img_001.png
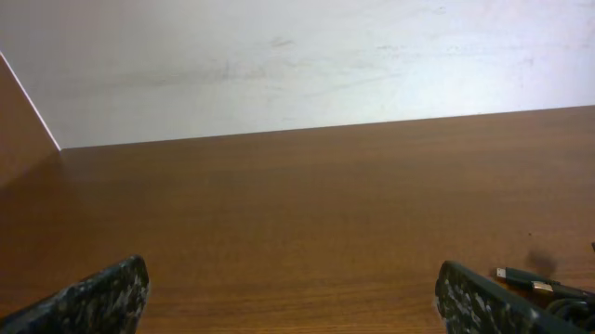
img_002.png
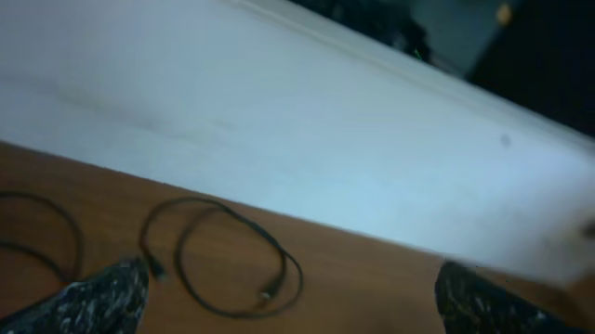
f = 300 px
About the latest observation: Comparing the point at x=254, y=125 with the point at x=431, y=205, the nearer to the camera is the point at x=254, y=125.
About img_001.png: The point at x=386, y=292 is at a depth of 28cm.
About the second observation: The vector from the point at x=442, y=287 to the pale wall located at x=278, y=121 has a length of 48cm.
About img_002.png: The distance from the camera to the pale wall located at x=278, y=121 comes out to 55cm.
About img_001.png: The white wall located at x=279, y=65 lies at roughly 57cm from the camera.
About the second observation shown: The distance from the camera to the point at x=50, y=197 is 48cm.
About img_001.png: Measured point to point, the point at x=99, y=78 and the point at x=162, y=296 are 49cm apart.
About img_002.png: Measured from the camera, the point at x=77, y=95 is 50cm away.
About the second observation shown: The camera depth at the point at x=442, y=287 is 9cm.
